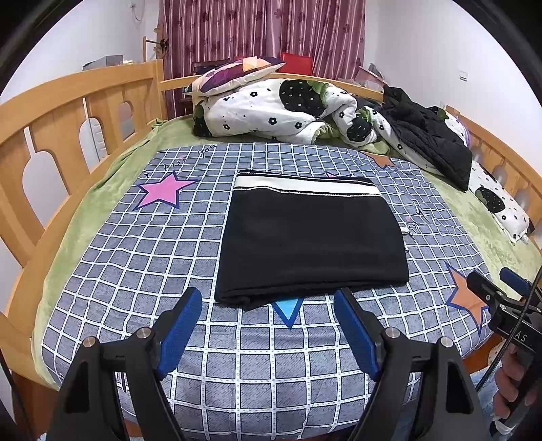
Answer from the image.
Give the pixel coordinates of the grey checked bedspread.
column 152, row 257
What's the camera depth reading for the point at column 235, row 113? A rough figure will do. Write numbers in words.
sixty centimetres
How far is the point at column 132, row 172 away from the point at column 439, row 295? A rough figure will do. Write numbers in words.
eighty-five centimetres
depth of the black pants @ column 310, row 237
A rough figure will do. Write numbers in words.
thirty-three centimetres
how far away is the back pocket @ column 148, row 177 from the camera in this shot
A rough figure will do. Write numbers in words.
back pocket not visible
